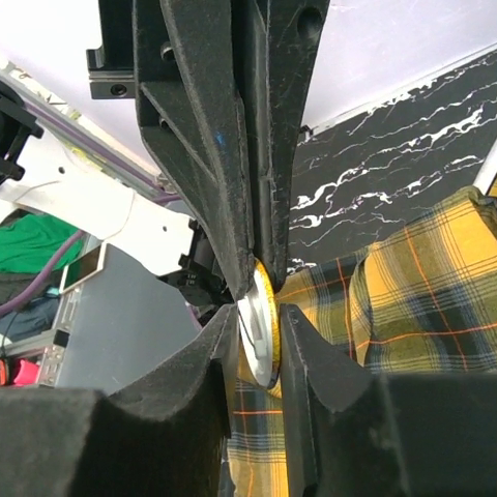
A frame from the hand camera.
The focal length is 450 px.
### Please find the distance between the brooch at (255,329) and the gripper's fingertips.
0.5 in

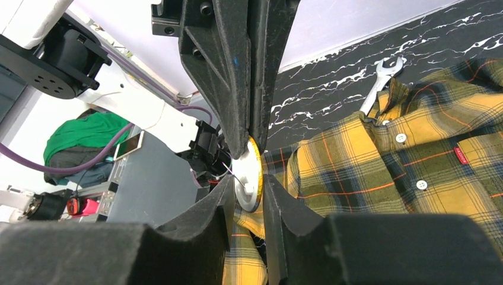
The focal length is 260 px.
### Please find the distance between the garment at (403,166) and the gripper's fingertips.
12.2 in

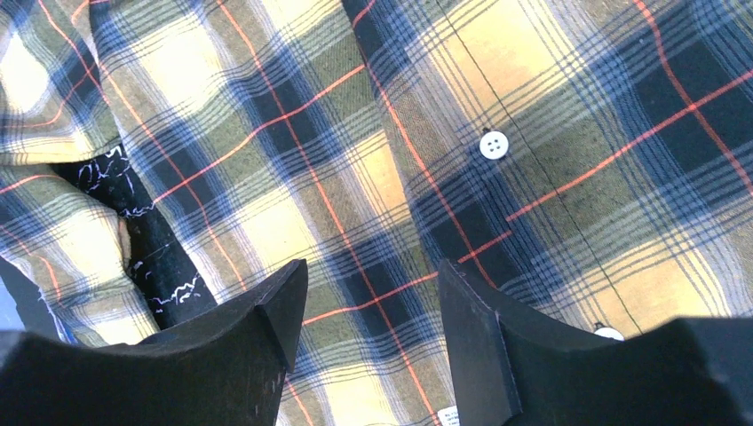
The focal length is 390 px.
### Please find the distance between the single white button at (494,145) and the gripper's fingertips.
3.2 in

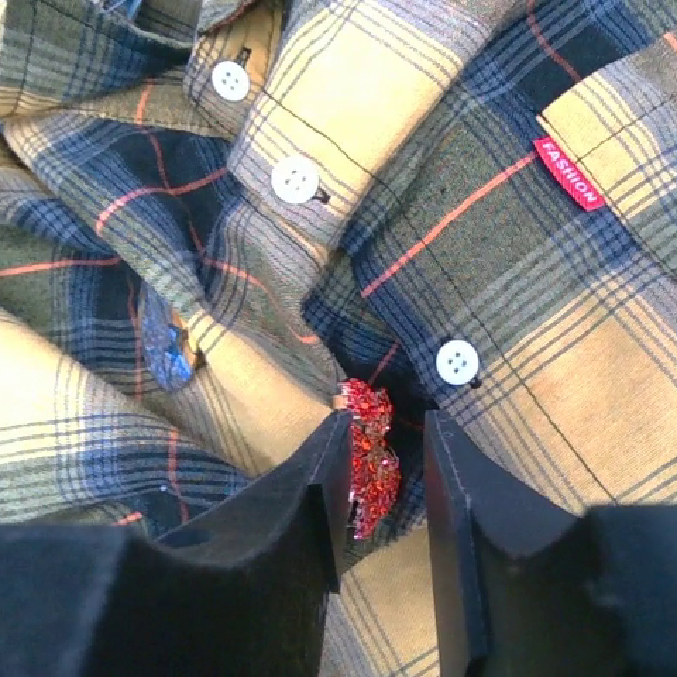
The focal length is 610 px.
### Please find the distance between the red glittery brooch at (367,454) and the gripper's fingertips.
1.2 in

